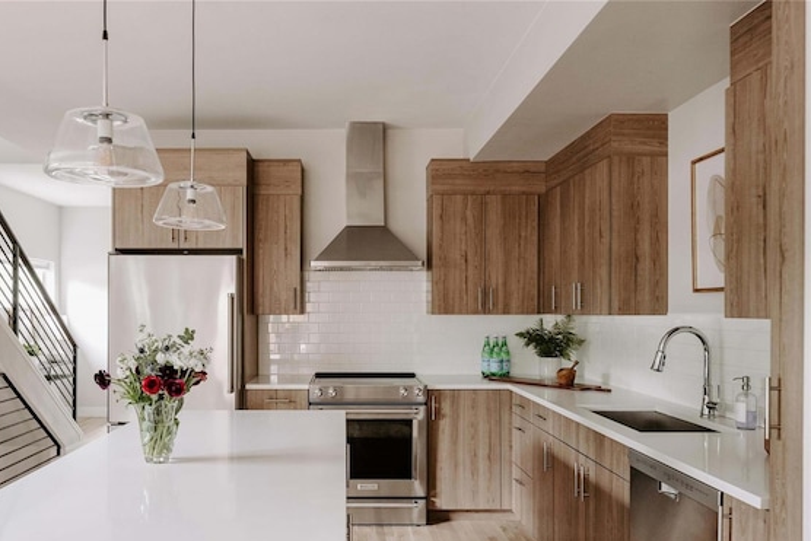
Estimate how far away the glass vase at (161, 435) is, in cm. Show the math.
Endpoints: (159, 400), (159, 463)
Actual size ≈ 22.1 cm
Apparent size = 463 − 400 = 63 px
Focal length ≈ 610 px
Distance = focal length × actual size ÷ apparent size = 610 × 22.1 ÷ 63 = 214.0 cm
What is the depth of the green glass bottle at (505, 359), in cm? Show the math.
Endpoints: (505, 335), (506, 377)
Actual size ≈ 31.6 cm
Apparent size = √((506 − 505)² + (377 − 335)²) = 42 px
Distance = focal length × actual size ÷ apparent size = 610 × 31.6 ÷ 42 = 459.0 cm
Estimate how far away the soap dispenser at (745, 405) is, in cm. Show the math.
Endpoints: (745, 375), (745, 430)
Actual size ≈ 22.3 cm
Apparent size = 430 − 375 = 55 px
Distance = focal length × actual size ÷ apparent size = 610 × 22.3 ÷ 55 = 247.3 cm
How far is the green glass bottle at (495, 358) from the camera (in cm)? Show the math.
Endpoints: (496, 336), (495, 376)
Actual size ≈ 30.8 cm
Apparent size = √((496 − 495)² + (376 − 336)²) = 40 px
Distance = focal length × actual size ÷ apparent size = 610 × 30.8 ÷ 40 = 469.7 cm
